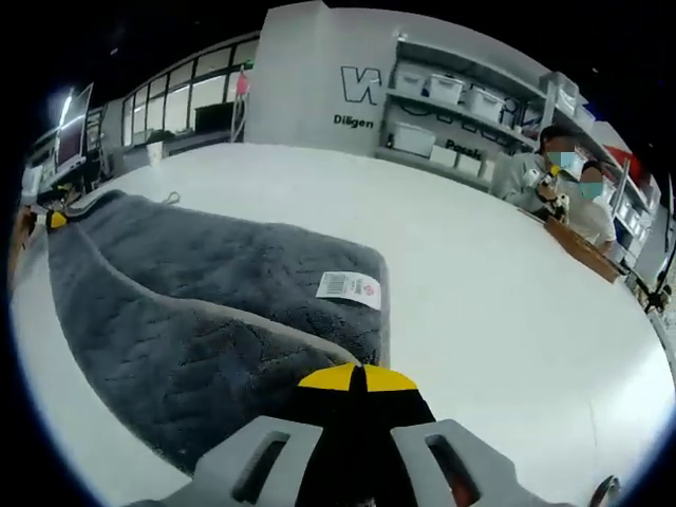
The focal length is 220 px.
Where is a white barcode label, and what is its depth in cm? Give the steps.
Location: (350, 286)
Endpoints: (321, 281), (380, 294)
Apparent size = sqrt((380 - 321)^2 + (294 - 281)^2) = 60 px
True size ≈ 4.9 cm
Distance = focal length * true size / apparent size = 220 * 4.9 / 60 = 18.0 cm
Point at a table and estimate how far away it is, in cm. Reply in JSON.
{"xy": [507, 307], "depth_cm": 19.4}
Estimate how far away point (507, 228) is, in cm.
43.5
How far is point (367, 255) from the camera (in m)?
0.22
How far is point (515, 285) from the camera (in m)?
0.23
